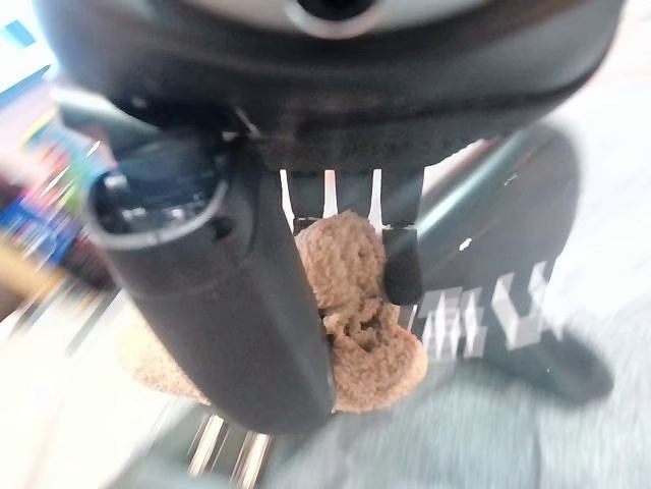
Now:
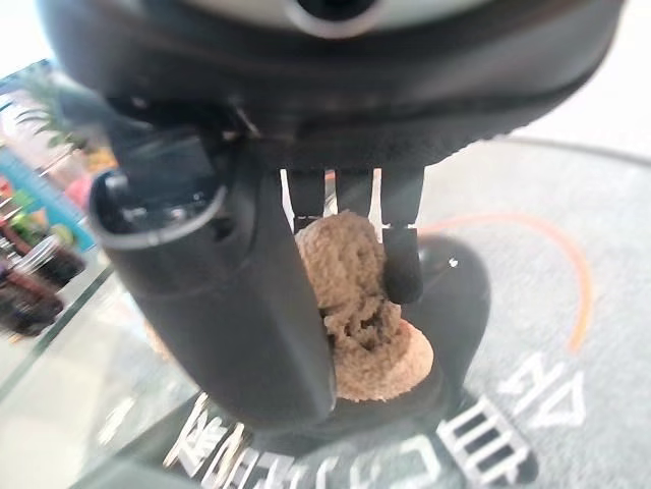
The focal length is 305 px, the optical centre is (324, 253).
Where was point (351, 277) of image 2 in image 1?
moved
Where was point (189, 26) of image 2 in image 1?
on the gripper
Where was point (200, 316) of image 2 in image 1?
on the gripper
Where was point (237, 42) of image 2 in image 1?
on the gripper
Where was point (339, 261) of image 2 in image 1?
moved
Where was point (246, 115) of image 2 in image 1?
on the gripper
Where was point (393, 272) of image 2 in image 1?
moved
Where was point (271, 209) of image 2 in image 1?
on the gripper
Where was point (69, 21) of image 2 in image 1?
on the gripper
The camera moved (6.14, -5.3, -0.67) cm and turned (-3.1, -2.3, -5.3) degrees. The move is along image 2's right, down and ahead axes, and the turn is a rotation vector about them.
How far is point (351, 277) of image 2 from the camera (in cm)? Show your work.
In image 1: it moved, so can't triangulate
Depth by eye ≈ 9.4 cm
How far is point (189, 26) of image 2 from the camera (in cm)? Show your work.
In image 1: it moves with the camera, so can't triangulate
Depth by eye ≈ 4.0 cm
